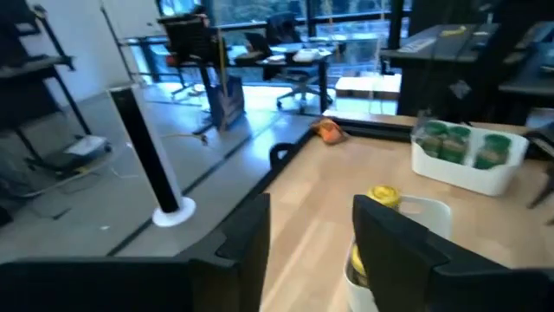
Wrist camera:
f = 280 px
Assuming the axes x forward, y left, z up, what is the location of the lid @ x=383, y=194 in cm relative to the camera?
[44.1, -16.4, -5.6]
